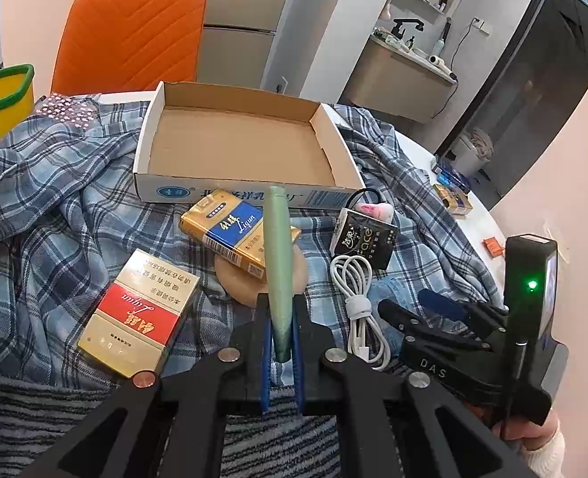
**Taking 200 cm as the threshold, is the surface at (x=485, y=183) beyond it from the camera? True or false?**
True

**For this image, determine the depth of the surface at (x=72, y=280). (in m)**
Approximately 0.166 m.

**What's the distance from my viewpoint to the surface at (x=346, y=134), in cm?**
About 40.2 cm from the camera.

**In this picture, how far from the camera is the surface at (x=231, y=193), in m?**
About 0.250 m from the camera.

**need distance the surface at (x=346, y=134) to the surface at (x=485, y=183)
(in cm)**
Best guess: 322.9 cm.

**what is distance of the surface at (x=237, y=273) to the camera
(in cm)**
Roughly 20.7 cm.

